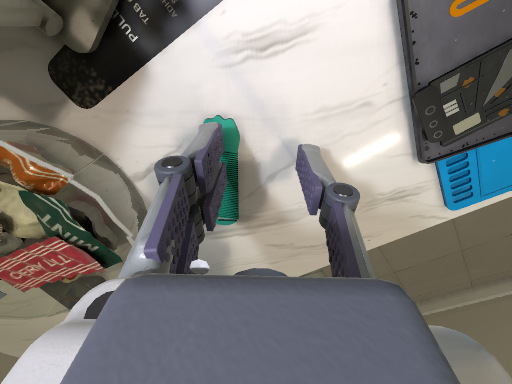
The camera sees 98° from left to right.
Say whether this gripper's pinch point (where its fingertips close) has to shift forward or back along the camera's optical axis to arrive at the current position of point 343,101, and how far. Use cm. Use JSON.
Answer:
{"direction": "forward", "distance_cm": 1.9}

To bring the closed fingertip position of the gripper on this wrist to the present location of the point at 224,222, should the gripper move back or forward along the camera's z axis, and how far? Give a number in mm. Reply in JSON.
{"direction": "forward", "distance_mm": 85}

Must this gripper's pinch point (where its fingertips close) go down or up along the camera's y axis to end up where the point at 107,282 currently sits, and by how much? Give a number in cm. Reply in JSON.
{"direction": "down", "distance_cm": 3.3}

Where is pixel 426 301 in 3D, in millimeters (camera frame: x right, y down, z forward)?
(1297, 833, 1686)

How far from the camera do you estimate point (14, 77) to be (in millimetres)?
147

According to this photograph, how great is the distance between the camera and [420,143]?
6.26 inches

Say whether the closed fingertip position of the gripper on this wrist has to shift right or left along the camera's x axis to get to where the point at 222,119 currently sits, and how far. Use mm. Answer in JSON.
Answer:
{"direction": "left", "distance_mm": 26}

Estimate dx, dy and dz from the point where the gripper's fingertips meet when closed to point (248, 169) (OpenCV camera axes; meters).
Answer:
(-0.009, -0.006, 0.053)

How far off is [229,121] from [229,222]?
0.10 metres

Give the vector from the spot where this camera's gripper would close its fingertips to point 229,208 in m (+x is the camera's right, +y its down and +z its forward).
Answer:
(-0.028, 0.029, 0.076)

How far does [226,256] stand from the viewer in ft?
0.83

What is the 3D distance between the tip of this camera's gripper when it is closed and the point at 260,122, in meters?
0.05

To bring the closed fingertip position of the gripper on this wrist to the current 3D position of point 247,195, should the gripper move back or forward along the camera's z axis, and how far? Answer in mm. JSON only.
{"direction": "forward", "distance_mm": 69}

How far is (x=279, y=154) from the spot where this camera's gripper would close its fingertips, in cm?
5.0

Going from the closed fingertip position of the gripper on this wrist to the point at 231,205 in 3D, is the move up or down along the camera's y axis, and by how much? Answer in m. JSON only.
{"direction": "down", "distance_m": 0.026}

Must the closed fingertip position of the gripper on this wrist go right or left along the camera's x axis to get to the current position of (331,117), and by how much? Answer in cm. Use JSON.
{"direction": "right", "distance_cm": 5.1}

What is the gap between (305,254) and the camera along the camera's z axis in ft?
0.81

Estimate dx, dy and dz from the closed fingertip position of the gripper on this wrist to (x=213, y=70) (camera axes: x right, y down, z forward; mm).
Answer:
(-30, -65, 10)
